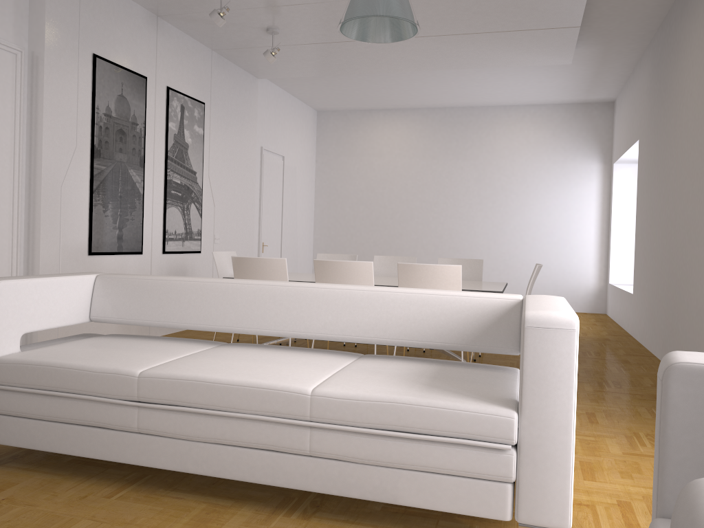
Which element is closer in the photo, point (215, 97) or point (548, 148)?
point (215, 97)

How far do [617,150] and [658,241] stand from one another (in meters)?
3.65

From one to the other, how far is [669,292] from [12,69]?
5976 millimetres

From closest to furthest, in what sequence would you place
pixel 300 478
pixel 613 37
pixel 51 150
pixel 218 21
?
pixel 300 478 < pixel 51 150 < pixel 218 21 < pixel 613 37

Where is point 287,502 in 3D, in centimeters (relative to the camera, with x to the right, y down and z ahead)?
(-26, 103, 248)

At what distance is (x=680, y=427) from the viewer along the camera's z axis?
1318mm

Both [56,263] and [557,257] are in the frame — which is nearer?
[56,263]

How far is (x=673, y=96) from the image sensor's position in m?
5.83

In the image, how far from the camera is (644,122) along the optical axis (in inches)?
286

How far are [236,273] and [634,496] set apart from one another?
3261 millimetres

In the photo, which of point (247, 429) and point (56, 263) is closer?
point (247, 429)

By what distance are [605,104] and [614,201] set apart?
5.39 feet

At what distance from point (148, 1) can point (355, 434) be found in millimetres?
5160

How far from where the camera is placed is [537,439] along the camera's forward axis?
206 centimetres

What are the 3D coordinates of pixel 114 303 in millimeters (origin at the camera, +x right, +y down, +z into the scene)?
(-1267, 279, 3251)

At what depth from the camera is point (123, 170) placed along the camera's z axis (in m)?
5.79

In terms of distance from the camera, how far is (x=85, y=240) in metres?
5.35

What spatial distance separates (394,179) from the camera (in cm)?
1108

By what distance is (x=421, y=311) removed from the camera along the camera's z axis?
2806 mm

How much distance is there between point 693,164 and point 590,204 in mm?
5263

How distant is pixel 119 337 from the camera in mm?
3279

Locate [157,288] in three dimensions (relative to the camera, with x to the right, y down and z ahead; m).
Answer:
(-1.02, 0.20, 3.20)

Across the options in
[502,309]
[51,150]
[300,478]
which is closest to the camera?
[300,478]
